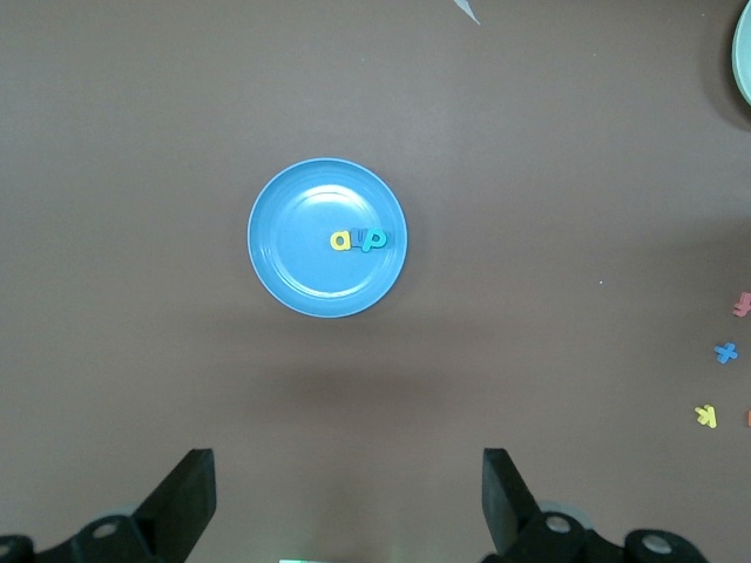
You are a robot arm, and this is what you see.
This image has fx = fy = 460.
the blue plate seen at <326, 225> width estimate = 196 millimeters.
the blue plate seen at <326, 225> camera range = 579 millimeters.
